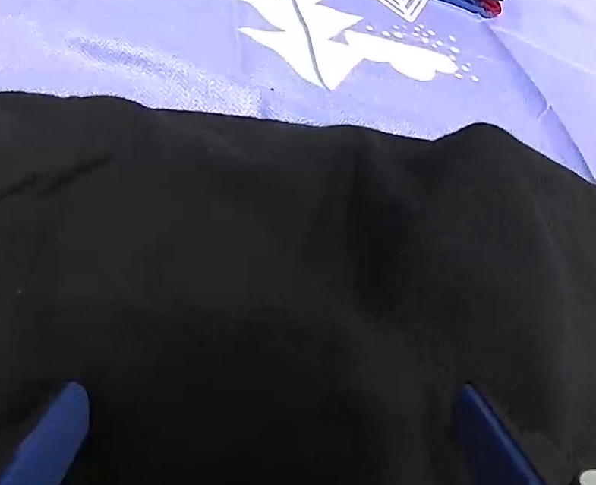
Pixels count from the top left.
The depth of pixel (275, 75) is 9.7 inches.
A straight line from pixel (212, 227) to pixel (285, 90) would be 5.0 inches long.
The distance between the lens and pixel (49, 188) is 5.2 inches.
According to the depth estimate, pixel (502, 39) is 15.5 inches from the camera.
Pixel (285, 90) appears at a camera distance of 9.5 inches.
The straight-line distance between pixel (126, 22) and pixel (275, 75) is 3.7 inches.
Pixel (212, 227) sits 5.6 inches from the camera.
